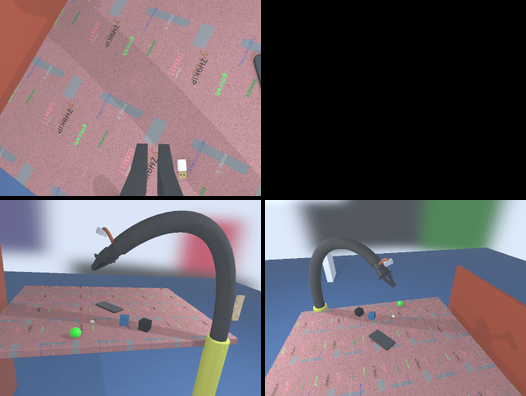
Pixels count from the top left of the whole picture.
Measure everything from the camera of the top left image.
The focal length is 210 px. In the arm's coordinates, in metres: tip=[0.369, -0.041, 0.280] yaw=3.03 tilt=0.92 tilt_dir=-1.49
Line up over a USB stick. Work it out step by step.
USB stick: pixel (181, 168)
Spot straight below the gripper: (188, 150)
Offset right in the image ≈ -0.009 m
Offset up in the image ≈ -0.029 m
Image right, in the arm's axes = (cos(yaw), sin(yaw)) = (cos(3.03), sin(3.03)) = (-0.994, 0.111)
Image up, in the arm's axes = (-sin(yaw), cos(yaw)) = (-0.111, -0.994)
Move = offset right × image right + offset up × image up = -0.009 × (-0.994, 0.111) + (-0.029) × (-0.111, -0.994) = (0.012, 0.028) m
Target = tip + move = (0.369, -0.041) + (0.012, 0.028) = (0.381, -0.013) m
Length of the move = √(0.012² + 0.028²) = 0.030 m
Lined up before the move (within 0.02 m)? 0.030 ≥ 0.02, so no
